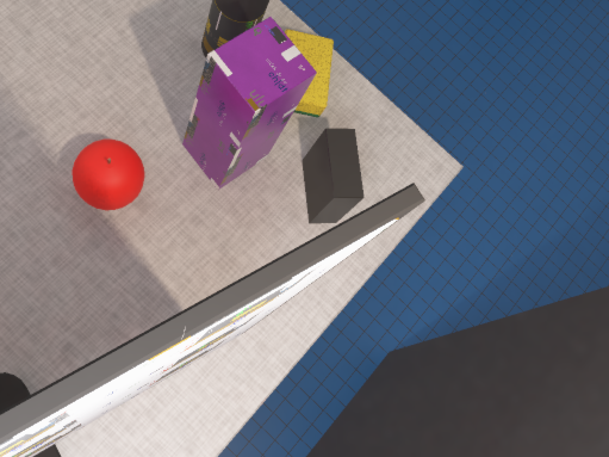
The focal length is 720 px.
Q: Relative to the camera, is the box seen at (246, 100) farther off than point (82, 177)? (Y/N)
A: N
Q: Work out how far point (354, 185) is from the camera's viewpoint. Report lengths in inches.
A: 29
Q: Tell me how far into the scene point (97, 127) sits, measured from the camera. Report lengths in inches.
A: 30
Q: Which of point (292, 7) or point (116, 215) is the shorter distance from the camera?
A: point (116, 215)
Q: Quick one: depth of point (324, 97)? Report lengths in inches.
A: 32
